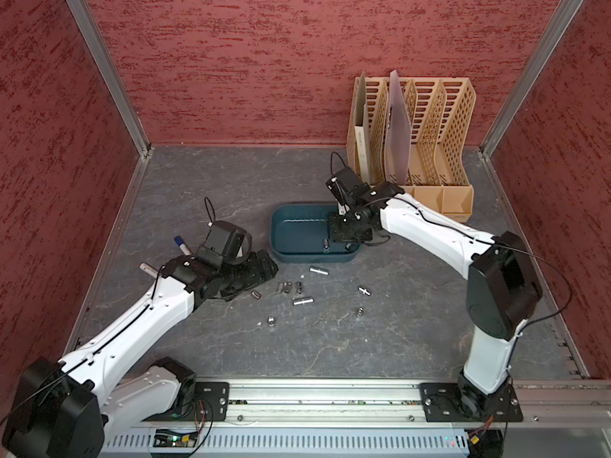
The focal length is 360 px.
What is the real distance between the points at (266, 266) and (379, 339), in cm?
33.6
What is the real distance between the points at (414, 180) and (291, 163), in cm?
39.9
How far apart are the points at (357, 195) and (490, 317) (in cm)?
30.3
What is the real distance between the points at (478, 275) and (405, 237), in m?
0.156
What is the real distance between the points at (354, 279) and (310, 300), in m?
0.132
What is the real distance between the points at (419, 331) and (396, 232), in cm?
37.1
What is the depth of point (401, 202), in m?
0.610
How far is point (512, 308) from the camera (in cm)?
49.4
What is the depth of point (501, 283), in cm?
48.2
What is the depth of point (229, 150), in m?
1.226
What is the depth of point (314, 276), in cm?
93.7
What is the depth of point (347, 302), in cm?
89.6
